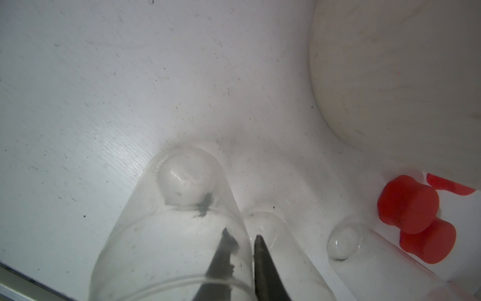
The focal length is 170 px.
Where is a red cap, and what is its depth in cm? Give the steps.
Pixel: (408, 202)
Endpoints: (398, 227), (418, 182)
Size in the image = sqrt((418 - 398)^2 + (227 - 182)^2) = 49 px
True size ≈ 6.1 cm
Depth = focal length * true size / size in the image = 170 * 6.1 / 49 = 21.2 cm
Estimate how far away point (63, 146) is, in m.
0.139
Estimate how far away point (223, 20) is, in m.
0.146
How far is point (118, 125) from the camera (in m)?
0.145
